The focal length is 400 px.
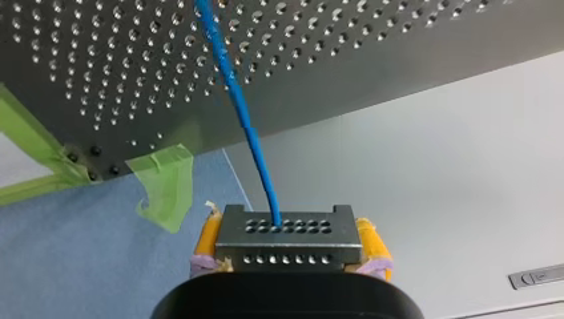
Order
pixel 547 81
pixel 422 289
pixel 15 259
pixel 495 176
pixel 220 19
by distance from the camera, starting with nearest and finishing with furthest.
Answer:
pixel 220 19
pixel 547 81
pixel 495 176
pixel 15 259
pixel 422 289

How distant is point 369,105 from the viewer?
384mm

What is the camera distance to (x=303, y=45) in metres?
0.339

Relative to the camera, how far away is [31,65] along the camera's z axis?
1.138 ft

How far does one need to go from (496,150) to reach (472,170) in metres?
0.034

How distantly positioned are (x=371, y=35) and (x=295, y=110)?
9.8cm

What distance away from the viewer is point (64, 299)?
1.990 feet

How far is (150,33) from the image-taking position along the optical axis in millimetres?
328

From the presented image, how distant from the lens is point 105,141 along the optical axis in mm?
410

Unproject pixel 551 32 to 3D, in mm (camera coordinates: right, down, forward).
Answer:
(224, -116, 335)

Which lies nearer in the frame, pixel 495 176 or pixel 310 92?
pixel 310 92

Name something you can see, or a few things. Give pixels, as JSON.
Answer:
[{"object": "cable", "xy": [233, 93]}, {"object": "grey connector", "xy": [286, 238]}]

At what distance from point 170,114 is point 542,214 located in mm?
471

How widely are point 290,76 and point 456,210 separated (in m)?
0.291

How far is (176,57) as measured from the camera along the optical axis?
0.344 m

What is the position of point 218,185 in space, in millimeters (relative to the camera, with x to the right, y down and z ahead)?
(-83, 19, 515)

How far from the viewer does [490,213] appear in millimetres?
510

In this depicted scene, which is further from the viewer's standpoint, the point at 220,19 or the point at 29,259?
the point at 29,259
